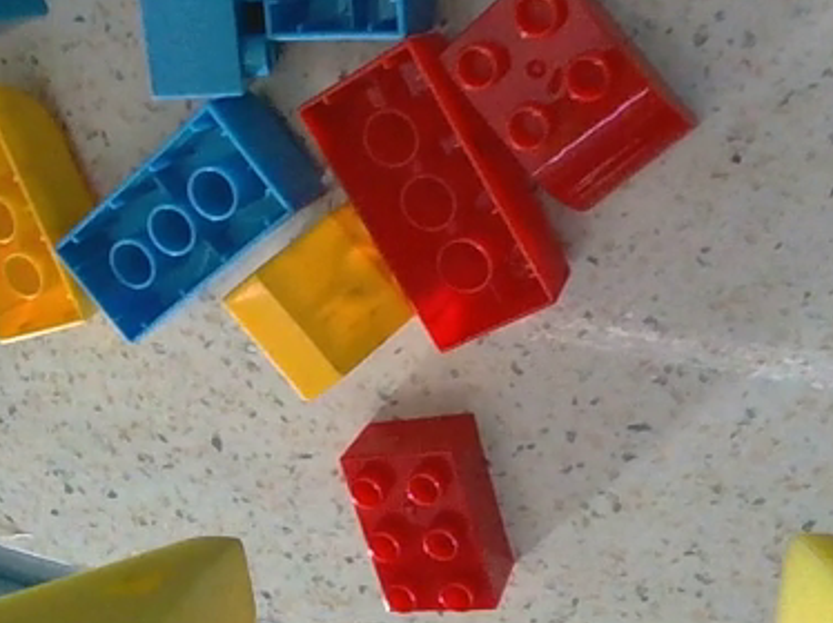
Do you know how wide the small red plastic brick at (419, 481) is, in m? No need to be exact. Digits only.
0.04
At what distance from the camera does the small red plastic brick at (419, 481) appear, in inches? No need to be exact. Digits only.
9
